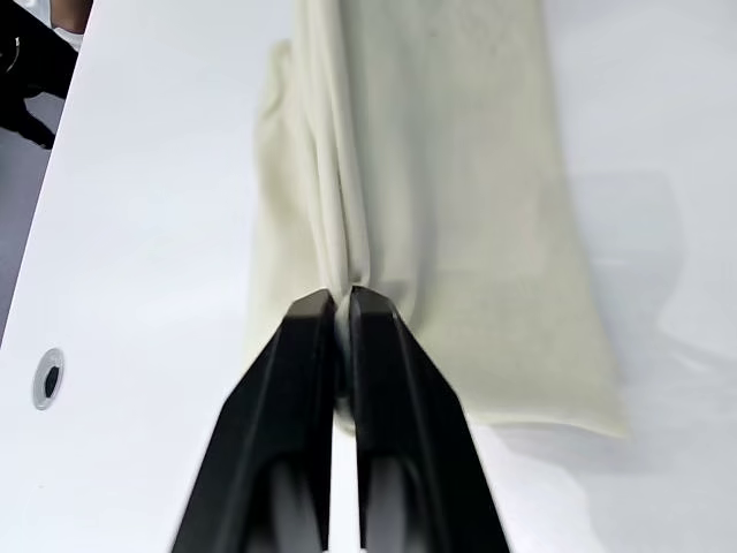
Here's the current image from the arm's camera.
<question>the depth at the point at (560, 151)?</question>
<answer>Around 15.6 cm</answer>
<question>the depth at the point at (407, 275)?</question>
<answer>Around 12.9 cm</answer>
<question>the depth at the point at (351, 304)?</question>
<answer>Around 8.2 cm</answer>
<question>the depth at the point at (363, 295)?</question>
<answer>Around 8.2 cm</answer>
